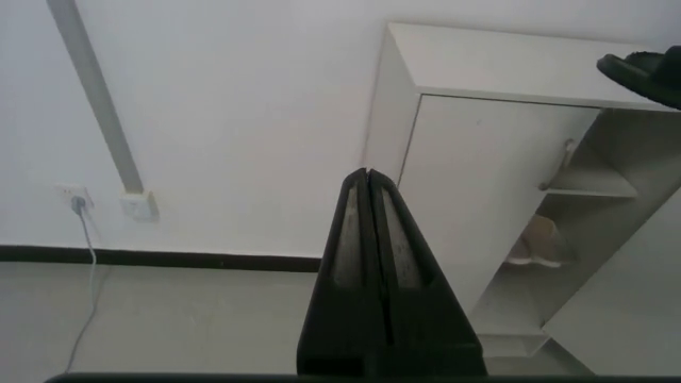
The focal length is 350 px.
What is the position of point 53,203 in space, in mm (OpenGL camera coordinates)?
(-735, -24, -898)

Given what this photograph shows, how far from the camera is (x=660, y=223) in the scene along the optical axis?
59.9 centimetres

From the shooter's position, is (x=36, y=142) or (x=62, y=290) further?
(x=62, y=290)

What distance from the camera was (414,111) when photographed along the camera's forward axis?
0.419 metres

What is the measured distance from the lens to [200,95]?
0.703m

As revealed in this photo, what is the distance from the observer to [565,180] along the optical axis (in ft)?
2.135

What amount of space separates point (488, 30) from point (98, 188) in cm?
94.5

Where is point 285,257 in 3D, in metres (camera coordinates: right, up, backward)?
(-0.157, -0.189, -1.038)

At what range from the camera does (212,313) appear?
971 millimetres

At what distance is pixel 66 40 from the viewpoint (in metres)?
0.613

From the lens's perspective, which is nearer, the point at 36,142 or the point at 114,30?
the point at 114,30

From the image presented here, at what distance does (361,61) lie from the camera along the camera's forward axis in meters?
0.664

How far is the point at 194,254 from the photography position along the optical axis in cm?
102.1

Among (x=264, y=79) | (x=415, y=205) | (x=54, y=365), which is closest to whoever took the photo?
(x=415, y=205)

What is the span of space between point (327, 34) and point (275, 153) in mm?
287

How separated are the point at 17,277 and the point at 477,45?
131.7 cm

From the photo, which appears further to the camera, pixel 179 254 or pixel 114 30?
pixel 179 254

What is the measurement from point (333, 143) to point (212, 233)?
1.474ft

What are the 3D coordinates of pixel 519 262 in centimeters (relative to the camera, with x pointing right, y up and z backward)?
(39.2, -14.6, -74.9)

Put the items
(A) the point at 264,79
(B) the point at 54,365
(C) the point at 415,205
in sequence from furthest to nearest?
1. (B) the point at 54,365
2. (A) the point at 264,79
3. (C) the point at 415,205

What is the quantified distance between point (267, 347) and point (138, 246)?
1.556 ft

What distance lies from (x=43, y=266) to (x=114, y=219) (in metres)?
0.326

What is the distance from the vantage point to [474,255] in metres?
0.627
